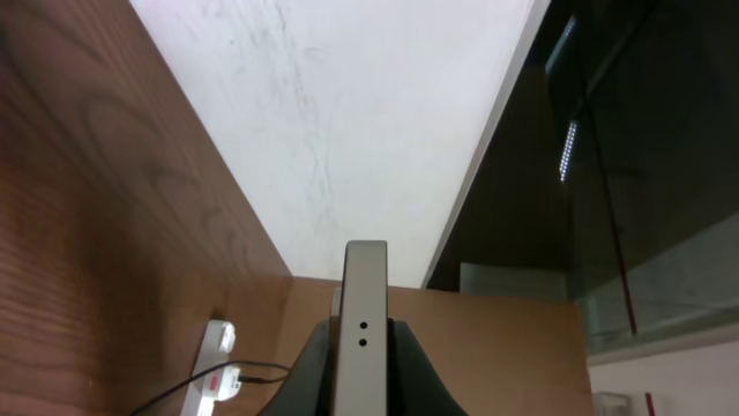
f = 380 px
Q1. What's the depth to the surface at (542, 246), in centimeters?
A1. approximately 134.6 centimeters

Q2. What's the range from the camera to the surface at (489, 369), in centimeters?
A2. approximately 91.1 centimeters

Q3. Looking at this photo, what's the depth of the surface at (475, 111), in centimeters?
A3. approximately 41.8 centimeters

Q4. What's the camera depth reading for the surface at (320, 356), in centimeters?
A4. approximately 7.3 centimeters

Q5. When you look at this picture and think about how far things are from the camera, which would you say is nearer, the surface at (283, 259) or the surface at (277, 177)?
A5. the surface at (277, 177)

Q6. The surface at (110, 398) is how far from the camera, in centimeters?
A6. approximately 37.3 centimeters

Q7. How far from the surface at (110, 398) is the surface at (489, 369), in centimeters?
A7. approximately 79.4 centimeters

